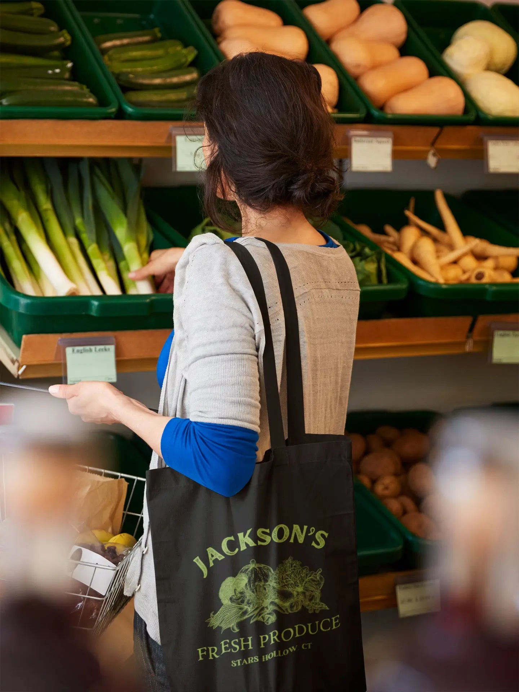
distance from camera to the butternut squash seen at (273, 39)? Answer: 2.68 m
